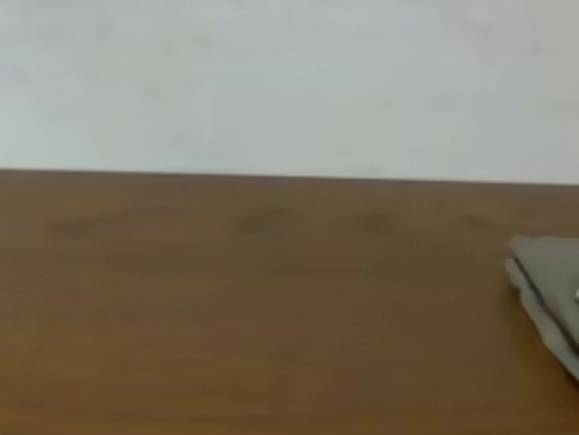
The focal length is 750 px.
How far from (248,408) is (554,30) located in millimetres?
381

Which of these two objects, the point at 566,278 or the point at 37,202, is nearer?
the point at 566,278

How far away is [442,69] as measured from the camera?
589mm

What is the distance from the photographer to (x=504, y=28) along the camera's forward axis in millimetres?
578

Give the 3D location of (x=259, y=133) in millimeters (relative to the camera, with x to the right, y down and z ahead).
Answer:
(-26, -66, 603)

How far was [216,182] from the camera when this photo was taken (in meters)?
0.61

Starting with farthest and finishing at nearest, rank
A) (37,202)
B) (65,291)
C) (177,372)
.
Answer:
(37,202) > (65,291) > (177,372)

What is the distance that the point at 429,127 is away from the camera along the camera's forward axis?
608 millimetres

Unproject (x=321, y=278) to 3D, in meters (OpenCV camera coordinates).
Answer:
(0.019, 0.040, 0.483)

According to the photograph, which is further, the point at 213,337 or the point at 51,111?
the point at 51,111

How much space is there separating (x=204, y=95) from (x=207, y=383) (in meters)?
0.28

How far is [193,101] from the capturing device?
589mm

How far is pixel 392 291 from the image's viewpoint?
1.555ft

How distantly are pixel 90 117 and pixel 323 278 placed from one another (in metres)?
0.24

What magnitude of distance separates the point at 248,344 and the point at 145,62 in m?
0.26

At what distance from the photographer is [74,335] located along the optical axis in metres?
0.41

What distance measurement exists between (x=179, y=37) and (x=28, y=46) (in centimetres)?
11.7

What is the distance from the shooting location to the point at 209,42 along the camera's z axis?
1.867ft

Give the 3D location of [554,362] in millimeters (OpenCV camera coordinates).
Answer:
(143, 80, 417)

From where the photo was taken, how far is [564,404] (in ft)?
1.26

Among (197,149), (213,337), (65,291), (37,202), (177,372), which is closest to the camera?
(177,372)

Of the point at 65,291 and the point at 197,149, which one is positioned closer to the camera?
the point at 65,291

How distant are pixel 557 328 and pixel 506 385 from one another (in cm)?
5.7
